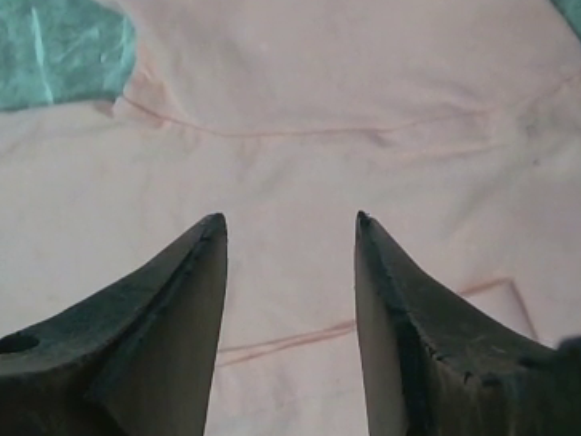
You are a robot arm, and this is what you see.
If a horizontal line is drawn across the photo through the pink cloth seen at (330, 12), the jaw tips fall below it.
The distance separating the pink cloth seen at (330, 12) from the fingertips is 0.156m.
